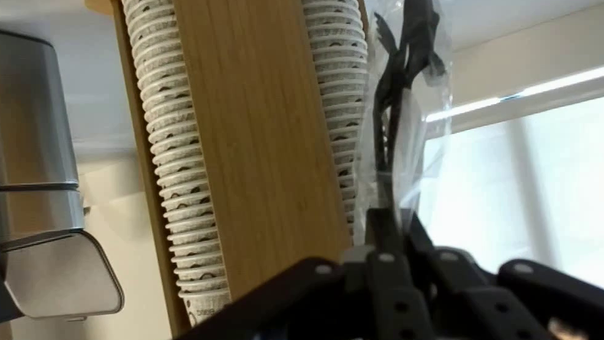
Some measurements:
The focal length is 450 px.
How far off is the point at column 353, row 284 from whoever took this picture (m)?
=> 0.12 m, roughly.
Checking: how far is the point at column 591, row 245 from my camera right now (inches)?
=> Close to 34 in.
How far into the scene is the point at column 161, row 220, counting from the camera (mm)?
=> 368 mm.
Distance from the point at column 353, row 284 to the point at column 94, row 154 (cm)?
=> Somewhere around 120 cm.
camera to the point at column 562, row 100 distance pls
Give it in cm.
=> Roughly 86 cm from the viewpoint.
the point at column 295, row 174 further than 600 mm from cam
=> nope
